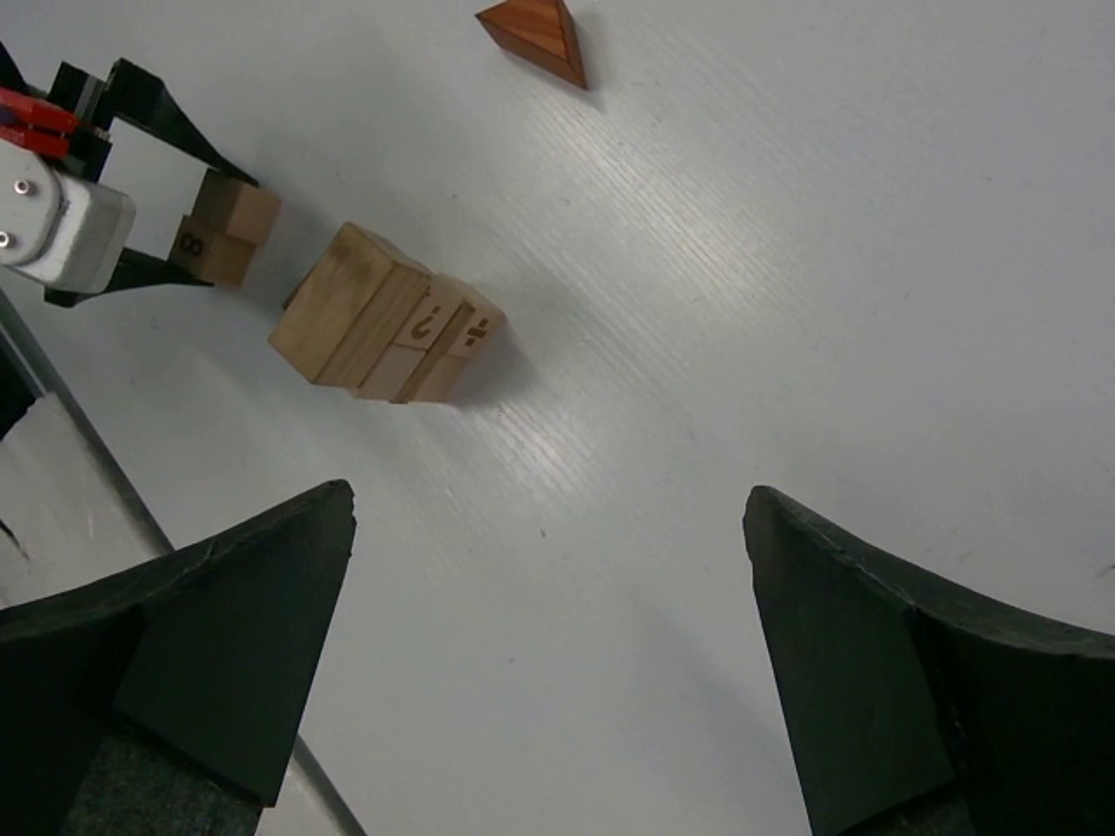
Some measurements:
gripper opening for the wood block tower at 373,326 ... 6.1 cm
